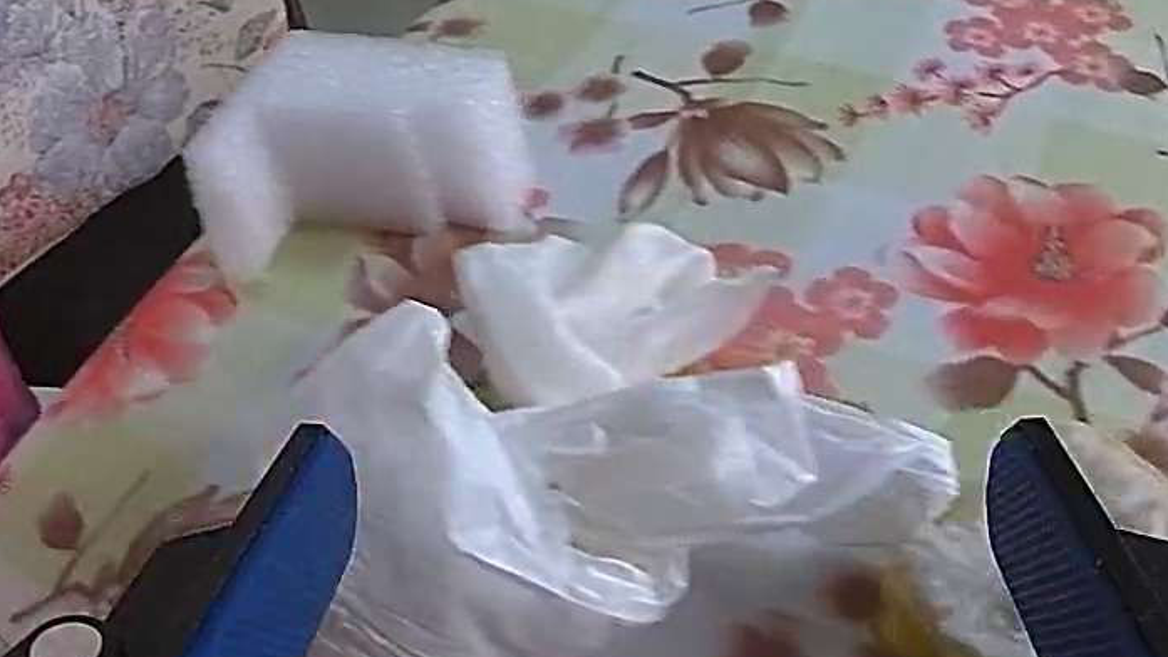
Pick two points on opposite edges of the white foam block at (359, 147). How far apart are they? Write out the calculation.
Actual size ≈ 6.0 cm
Edge pixels: (339, 36), (374, 229)
Size in the image = √((374 - 339)² + (229 - 36)²) = 196 px
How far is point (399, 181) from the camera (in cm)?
29.8
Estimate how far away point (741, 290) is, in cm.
23.8
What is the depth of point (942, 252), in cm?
28.8
